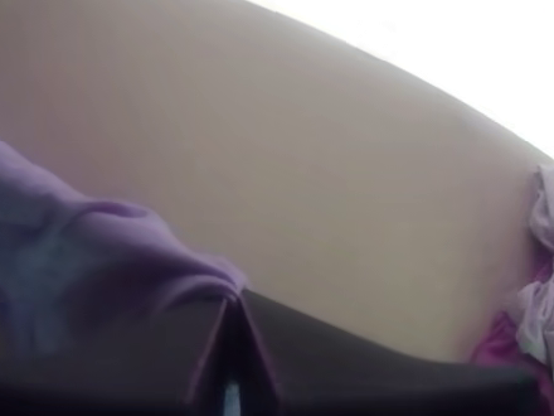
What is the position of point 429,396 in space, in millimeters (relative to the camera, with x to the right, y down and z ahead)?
(16, 19, 39)

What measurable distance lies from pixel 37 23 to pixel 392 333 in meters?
0.61

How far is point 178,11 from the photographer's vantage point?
1.802 ft

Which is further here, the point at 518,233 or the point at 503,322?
the point at 518,233

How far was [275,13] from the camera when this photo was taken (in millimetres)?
563

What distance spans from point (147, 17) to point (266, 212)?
347mm

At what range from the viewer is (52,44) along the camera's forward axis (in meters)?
0.50

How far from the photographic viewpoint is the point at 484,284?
380mm

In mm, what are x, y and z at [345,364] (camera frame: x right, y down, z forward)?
(9, 20, 52)

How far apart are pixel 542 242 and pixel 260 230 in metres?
0.30

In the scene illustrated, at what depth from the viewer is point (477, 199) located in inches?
16.92

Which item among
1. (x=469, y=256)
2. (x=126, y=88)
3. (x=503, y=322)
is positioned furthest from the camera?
(x=126, y=88)

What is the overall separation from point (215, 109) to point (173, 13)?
0.20 metres

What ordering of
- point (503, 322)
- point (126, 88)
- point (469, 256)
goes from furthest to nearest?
point (126, 88)
point (469, 256)
point (503, 322)

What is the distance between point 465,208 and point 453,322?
0.409 ft

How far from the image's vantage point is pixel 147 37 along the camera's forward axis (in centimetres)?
51.6

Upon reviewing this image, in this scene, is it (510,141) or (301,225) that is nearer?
(301,225)

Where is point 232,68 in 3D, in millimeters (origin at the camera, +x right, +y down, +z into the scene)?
(-52, -166, 495)

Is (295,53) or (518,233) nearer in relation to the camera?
(518,233)

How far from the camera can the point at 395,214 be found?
41.1 centimetres

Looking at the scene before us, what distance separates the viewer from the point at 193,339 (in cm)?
6.4

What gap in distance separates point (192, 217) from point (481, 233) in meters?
0.29

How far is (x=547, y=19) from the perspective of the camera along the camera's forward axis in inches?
18.82
